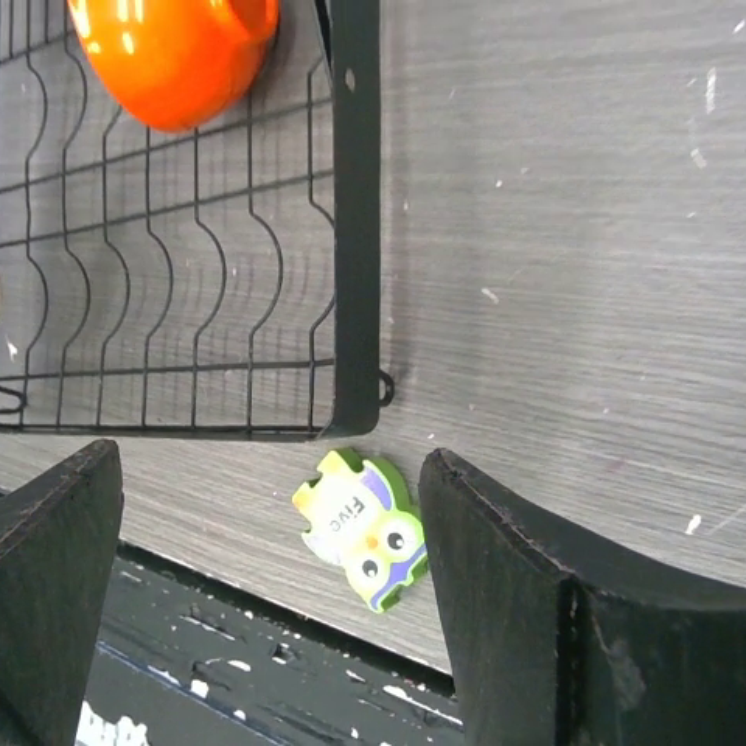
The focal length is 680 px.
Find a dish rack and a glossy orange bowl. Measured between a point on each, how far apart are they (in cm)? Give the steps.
Dish rack: at (187, 244), depth ≈ 39.6 cm
Glossy orange bowl: at (173, 50), depth ≈ 29.4 cm
Difference in the image plane ≈ 6.5 cm
Depth difference = 39.6 - 29.4 = 10.2 cm
Straight-line distance = sqrt(difference in the image plane^2 + depth difference^2) = sqrt(6.5^2 + 10.2^2) = 12.1 cm
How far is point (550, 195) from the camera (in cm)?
29.1
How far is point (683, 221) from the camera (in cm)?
26.6
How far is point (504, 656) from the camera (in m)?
0.095
